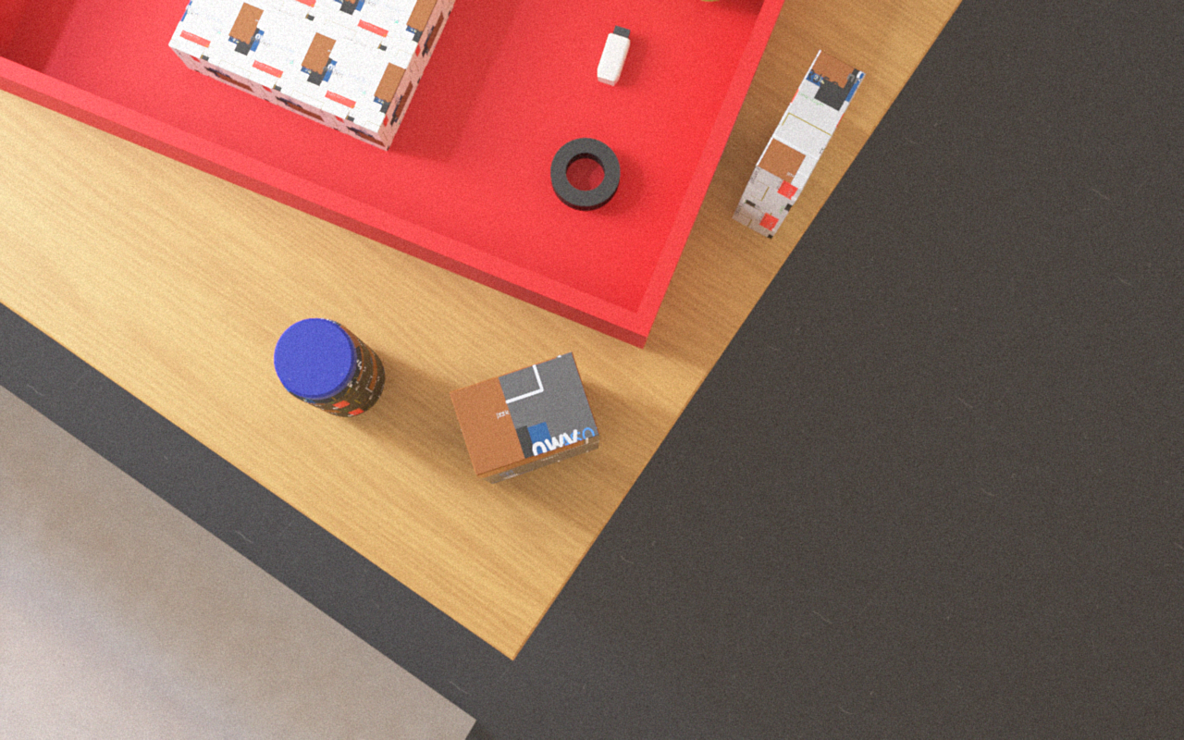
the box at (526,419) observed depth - 38.8 inches.
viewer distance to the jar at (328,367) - 39.7 inches.
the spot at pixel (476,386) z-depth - 38.9 inches.
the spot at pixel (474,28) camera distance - 46.5 inches.
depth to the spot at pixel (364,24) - 44.2 inches.
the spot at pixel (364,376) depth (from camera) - 41.4 inches.
